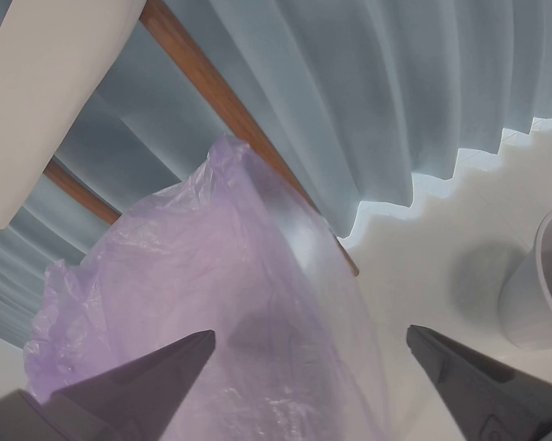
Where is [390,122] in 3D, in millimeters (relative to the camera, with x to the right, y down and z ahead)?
(225, -201, 365)

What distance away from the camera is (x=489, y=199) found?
1.357 ft

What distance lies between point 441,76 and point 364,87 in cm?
18.0

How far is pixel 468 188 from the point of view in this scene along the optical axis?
471 millimetres

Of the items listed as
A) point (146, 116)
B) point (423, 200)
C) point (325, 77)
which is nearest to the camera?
point (146, 116)

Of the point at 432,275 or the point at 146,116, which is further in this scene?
the point at 432,275

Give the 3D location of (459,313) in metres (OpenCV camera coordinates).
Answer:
(0.398, 0.206, 0.332)

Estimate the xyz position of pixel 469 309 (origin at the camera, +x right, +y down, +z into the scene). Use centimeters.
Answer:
(41.8, 19.7, 32.4)

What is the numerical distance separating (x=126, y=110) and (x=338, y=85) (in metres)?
0.377

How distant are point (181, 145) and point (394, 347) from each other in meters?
0.588

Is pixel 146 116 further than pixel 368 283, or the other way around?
pixel 368 283

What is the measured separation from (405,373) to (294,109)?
0.572m

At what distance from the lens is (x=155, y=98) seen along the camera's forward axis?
29.5 cm

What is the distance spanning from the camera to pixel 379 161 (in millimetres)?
462

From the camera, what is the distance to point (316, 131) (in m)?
0.401

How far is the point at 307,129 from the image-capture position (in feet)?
1.245

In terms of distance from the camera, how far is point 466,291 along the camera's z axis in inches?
13.67

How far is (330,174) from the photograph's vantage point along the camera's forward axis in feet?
1.516

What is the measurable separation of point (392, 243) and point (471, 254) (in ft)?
0.696

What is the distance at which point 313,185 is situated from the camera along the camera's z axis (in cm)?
44.3

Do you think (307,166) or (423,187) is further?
(423,187)

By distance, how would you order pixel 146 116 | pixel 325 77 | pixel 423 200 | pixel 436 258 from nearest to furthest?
pixel 146 116, pixel 325 77, pixel 436 258, pixel 423 200

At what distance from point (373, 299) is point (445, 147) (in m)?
0.441
